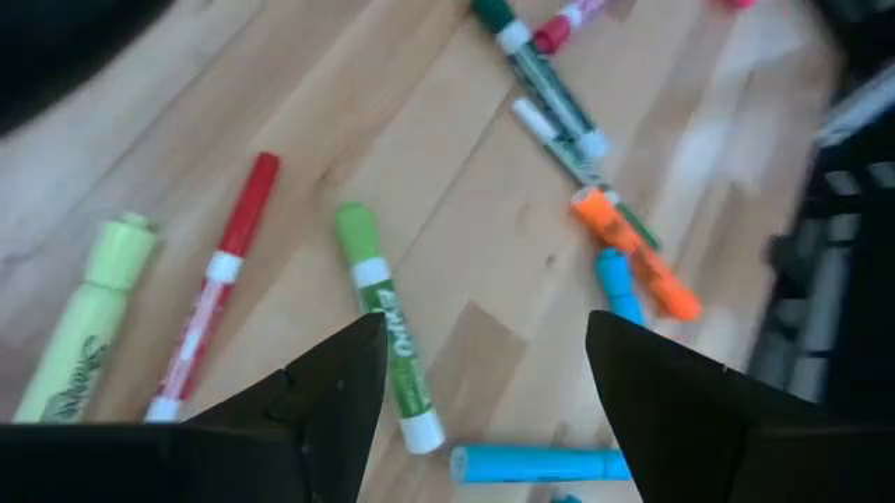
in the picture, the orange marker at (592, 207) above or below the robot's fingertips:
above
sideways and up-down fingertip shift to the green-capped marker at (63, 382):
left by 142 mm, down by 37 mm
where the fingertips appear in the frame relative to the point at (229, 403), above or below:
above
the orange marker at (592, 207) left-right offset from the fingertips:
right by 75 mm
